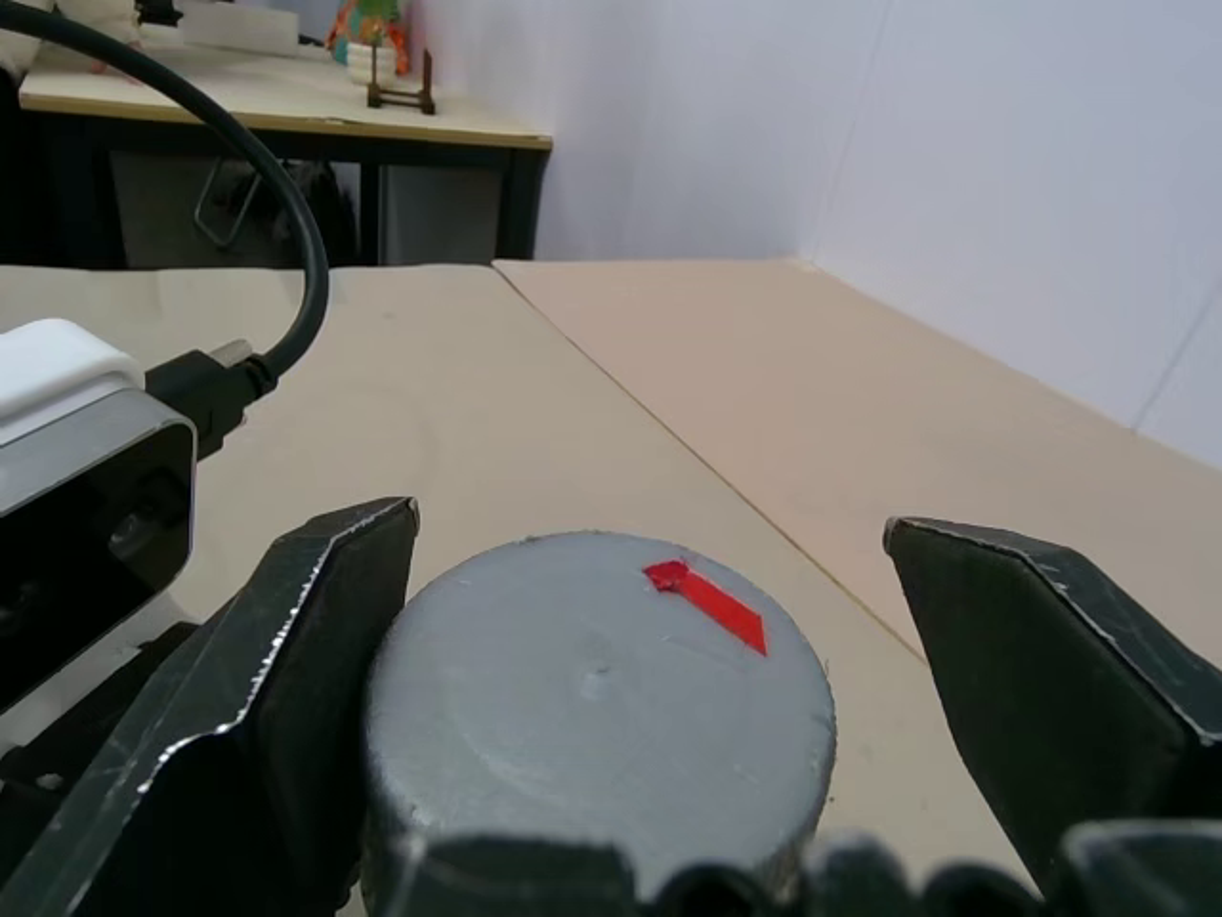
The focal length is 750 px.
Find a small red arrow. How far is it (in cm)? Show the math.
Position in the image: (676, 577)
Endpoints: (655, 566), (764, 634)
Span in pixels = sqrt((764 - 655)**2 + (634 - 566)**2) = 128 px
Physical span ~ 1.4 cm
Distance = focal length * physical span / span in pixels = 750 * 1.4 / 128 = 8.2 cm
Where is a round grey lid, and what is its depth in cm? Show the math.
Position in the image: (558, 698)
Endpoints: (380, 653), (831, 761)
Span in pixels = sqrt((831 - 380)**2 + (761 - 653)**2) = 464 px
Physical span ~ 4.4 cm
Distance = focal length * physical span / span in pixels = 750 * 4.4 / 464 = 7.1 cm
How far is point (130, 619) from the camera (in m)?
0.14
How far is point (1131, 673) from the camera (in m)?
0.06
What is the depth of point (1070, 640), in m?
0.07
